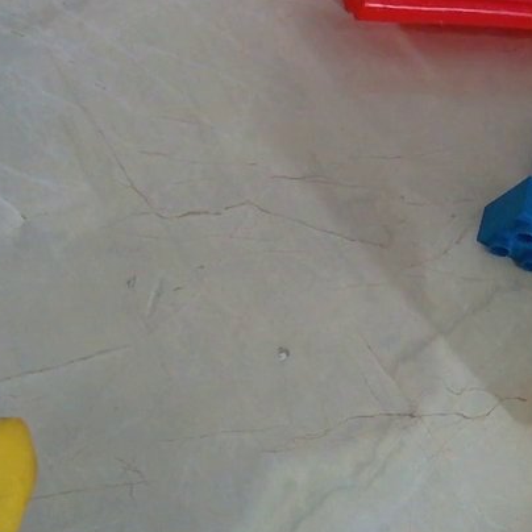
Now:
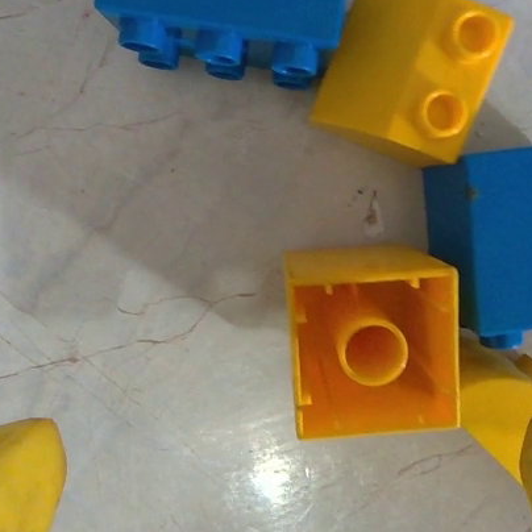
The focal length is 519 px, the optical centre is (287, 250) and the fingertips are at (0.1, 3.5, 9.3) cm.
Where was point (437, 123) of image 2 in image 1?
out of view
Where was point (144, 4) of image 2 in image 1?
out of view
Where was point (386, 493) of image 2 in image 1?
out of view
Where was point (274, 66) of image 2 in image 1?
out of view
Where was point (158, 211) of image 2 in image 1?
[477, 332]
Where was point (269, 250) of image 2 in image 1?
out of view
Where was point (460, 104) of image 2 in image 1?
out of view
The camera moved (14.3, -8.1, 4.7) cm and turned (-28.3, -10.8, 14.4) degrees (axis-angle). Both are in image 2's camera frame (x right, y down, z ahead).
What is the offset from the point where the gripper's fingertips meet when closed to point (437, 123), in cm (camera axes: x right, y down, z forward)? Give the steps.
In image 1: out of view, so can't triangulate
Depth by eye ≈ 10.3 cm
Right of the camera = (x - centre x) * depth / focal length = (437 - 287) * 10.3 / 519 = 3.0 cm
Down from the camera = (y - centre y) * depth / focal length = (123 - 250) * 10.3 / 519 = -2.5 cm
From the fingertips = (right, down, depth) - fingertips = (3.0, -2.5, 10.3) - (0.1, 3.5, 9.3) = (2.9, -6.0, 1.0) cm
Is that point where the fingertips would close? no
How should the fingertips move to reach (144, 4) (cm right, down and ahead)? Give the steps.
In image 1: out of view, so can't triangulate
Depth by eye ≈ 9.8 cm
Right of the camera = (x - centre x) * depth / focal length = (144 - 287) * 9.8 / 519 = -2.7 cm
Down from the camera = (y - centre y) * depth / focal length = (4 - 250) * 9.8 / 519 = -4.6 cm
From the fingertips = (right, down, depth) - fingertips = (-2.7, -4.6, 9.8) - (0.1, 3.5, 9.3) = (-2.8, -8.1, 0.5) cm
Is that point where the fingertips would close? no
